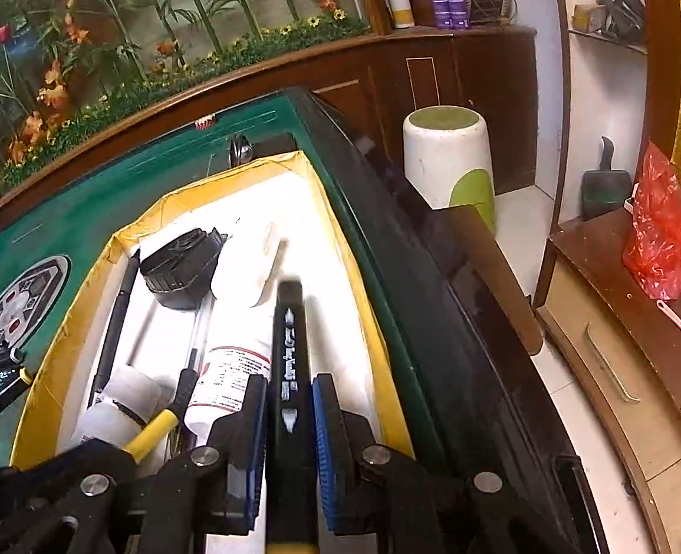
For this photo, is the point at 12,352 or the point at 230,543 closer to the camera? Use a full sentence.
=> In the comparison between the point at 12,352 and the point at 230,543, the closer to the camera is the point at 230,543.
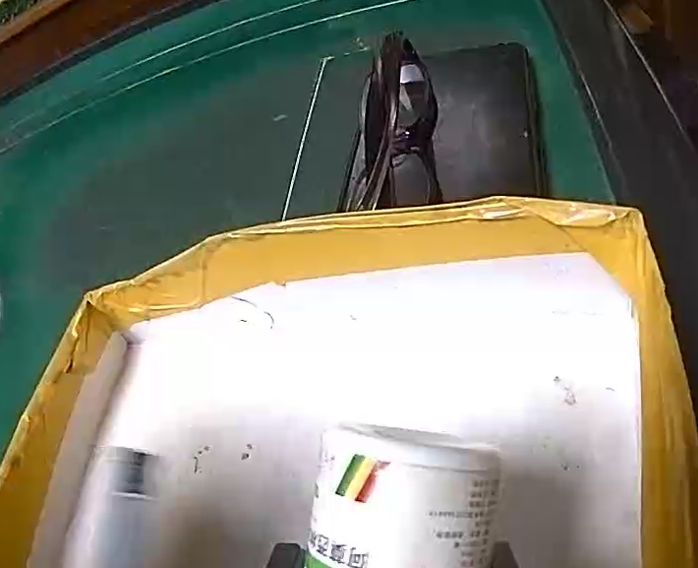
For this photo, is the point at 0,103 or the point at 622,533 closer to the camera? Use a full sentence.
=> In the comparison between the point at 0,103 and the point at 622,533, the closer to the camera is the point at 622,533.
